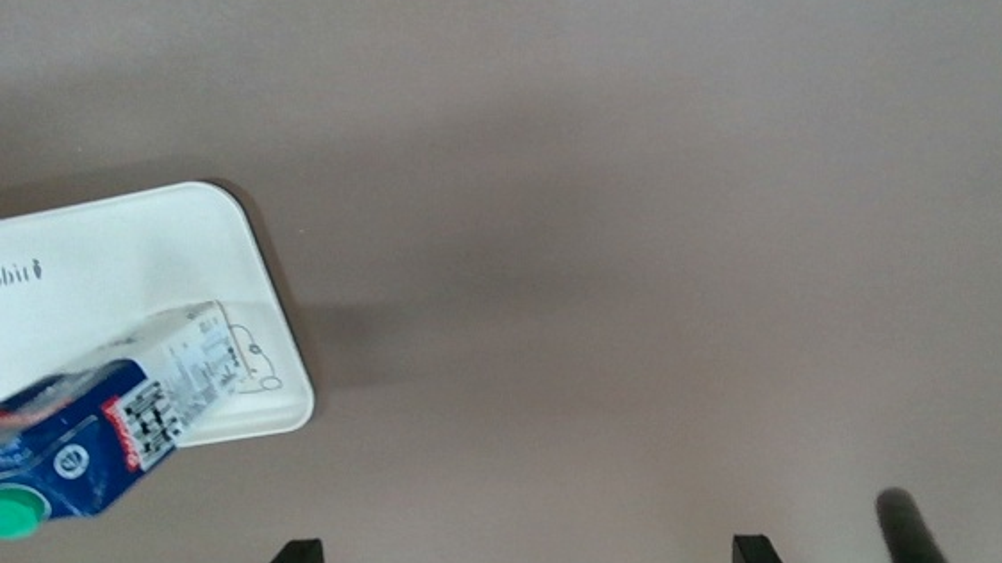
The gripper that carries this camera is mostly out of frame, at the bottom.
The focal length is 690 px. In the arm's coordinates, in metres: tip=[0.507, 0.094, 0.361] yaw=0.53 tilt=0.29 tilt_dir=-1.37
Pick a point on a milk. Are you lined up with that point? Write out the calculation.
Milk: pixel (91, 435)
Spot straight below the gripper: (601, 189)
Offset right in the picture ≈ -0.291 m
Offset up in the picture ≈ -0.107 m
Picture right, in the arm's axes = (cos(yaw), sin(yaw)) = (cos(0.53), sin(0.53)) = (0.863, 0.506)
Picture up, in the arm's axes = (-sin(yaw), cos(yaw)) = (-0.506, 0.863)
Move = offset right × picture right + offset up × picture up = -0.291 × (0.863, 0.506) + (-0.107) × (-0.506, 0.863) = (-0.197, -0.240) m
Target = tip + move = (0.507, 0.094) + (-0.197, -0.240) = (0.310, -0.146) m
Distance to move = √((-0.197)² + (-0.240)²) = 0.310 m
Lined up (within 0.02 m)? 0.310 ≥ 0.02, so no
